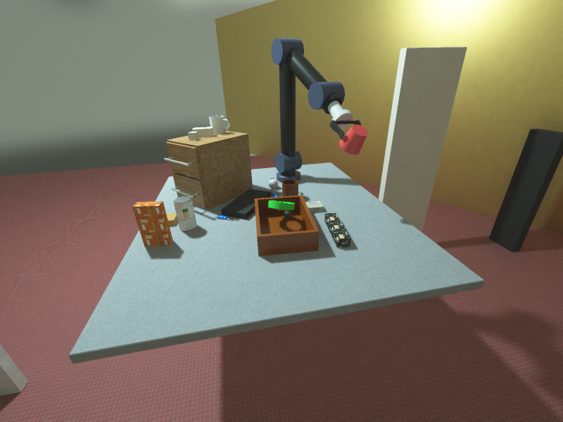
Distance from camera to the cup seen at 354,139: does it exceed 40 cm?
yep

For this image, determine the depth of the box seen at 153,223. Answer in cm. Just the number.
90

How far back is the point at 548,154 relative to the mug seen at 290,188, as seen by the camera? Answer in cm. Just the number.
77

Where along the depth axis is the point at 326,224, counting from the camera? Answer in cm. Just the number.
104

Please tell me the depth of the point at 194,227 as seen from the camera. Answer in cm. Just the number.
104

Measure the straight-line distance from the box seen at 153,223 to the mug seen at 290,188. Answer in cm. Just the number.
59

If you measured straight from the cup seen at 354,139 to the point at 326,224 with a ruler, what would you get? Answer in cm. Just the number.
33

